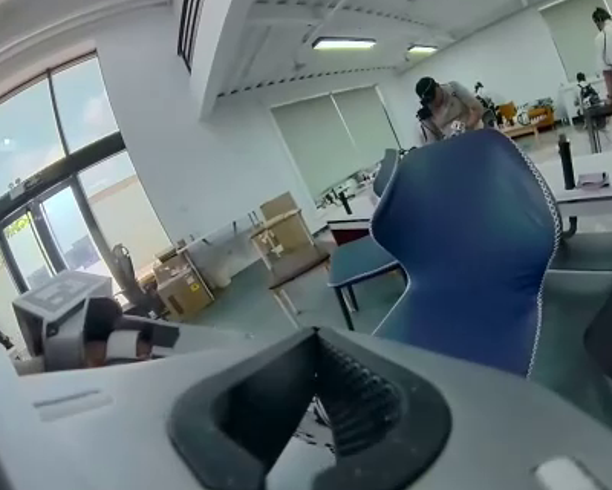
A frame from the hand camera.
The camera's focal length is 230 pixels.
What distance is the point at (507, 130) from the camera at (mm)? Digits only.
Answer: 3140
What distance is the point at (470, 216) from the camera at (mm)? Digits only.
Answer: 439
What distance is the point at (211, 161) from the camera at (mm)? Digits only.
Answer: 3258
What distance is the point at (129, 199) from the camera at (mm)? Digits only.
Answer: 2932
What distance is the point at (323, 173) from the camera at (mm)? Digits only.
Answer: 4270
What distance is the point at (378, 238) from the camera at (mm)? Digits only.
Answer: 623
